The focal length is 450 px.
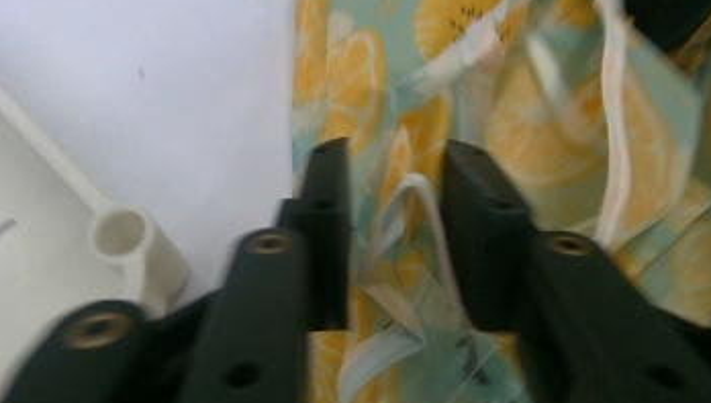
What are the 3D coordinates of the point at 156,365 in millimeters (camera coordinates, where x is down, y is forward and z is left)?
(22, 62, 27)

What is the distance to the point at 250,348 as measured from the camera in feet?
0.18

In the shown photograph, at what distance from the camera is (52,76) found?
180 mm

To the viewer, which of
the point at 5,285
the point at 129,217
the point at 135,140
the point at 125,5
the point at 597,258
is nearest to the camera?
the point at 597,258

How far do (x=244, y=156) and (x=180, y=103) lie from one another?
0.04 metres

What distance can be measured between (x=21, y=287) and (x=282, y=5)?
0.15 metres

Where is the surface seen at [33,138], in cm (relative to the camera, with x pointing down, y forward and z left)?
(-1.8, 12.5, 9.0)

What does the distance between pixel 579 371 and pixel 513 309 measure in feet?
0.09

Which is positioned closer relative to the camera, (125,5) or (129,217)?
(129,217)

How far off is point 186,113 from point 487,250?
14.1 centimetres

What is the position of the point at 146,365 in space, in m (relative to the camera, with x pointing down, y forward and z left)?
(0.021, 0.058, 0.027)

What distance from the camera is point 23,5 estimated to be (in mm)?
194

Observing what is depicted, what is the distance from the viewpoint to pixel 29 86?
0.581 feet

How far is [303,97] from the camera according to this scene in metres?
0.17

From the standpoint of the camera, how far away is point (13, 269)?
0.14 meters

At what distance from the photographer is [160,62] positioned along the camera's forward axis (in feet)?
0.61

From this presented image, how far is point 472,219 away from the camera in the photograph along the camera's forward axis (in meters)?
0.08

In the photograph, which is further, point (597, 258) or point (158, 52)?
point (158, 52)

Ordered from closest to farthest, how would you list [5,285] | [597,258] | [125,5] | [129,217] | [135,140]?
[597,258]
[129,217]
[5,285]
[135,140]
[125,5]

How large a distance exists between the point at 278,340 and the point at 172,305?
10.5 centimetres

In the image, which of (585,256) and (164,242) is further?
(164,242)

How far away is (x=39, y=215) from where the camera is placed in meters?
0.15

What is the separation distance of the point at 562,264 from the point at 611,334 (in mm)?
15
